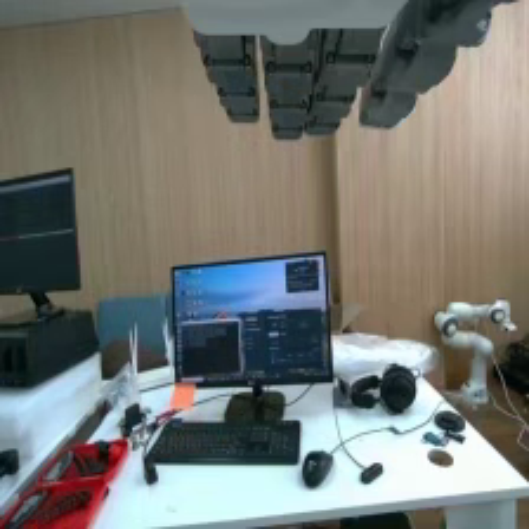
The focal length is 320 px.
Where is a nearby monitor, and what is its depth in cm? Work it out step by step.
Pixel: (253, 322)
Opposite edges: (176, 341), (329, 333)
Apparent size = √((329 − 176)² + (341 − 333)²) = 153 px
Physical size ≈ 53.1 cm
Distance = focal length × physical size ÷ apparent size = 320 × 53.1 ÷ 153 = 111.1 cm
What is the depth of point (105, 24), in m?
2.707
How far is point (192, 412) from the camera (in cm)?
115.4
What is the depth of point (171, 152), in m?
2.774
